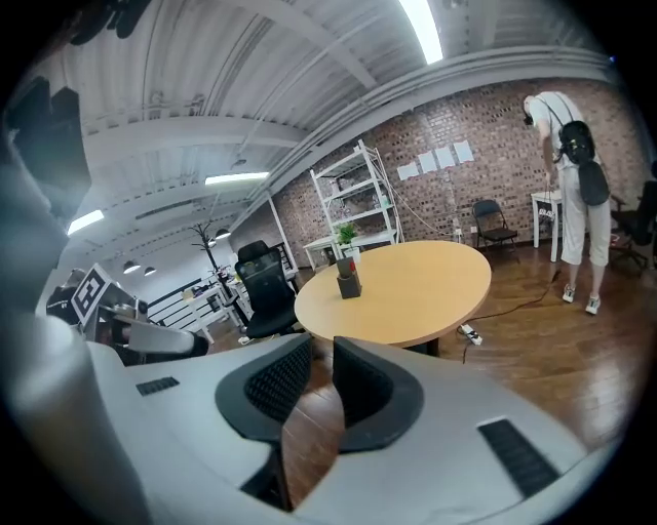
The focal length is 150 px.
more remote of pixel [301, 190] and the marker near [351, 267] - Pixel [301, 190].
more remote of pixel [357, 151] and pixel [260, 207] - Pixel [260, 207].
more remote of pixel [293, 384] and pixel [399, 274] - Pixel [399, 274].
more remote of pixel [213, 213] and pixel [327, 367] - Pixel [213, 213].
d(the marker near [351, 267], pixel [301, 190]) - 11 ft.
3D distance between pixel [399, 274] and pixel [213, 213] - 18 ft.
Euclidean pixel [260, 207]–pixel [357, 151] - 12 ft.
